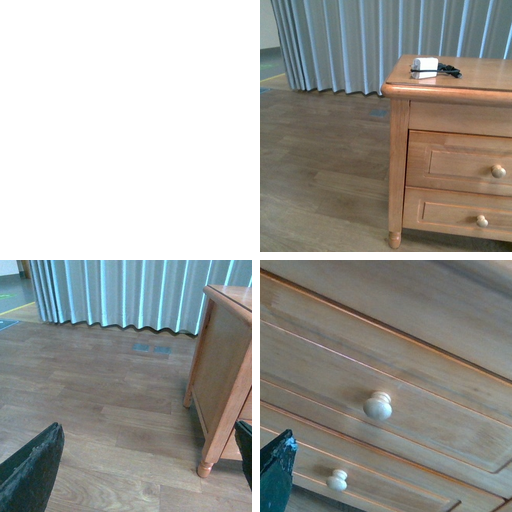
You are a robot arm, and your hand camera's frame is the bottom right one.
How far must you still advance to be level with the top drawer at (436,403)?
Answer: Approx. 145 millimeters.
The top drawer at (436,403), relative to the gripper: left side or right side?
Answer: Pretty sure it's right.
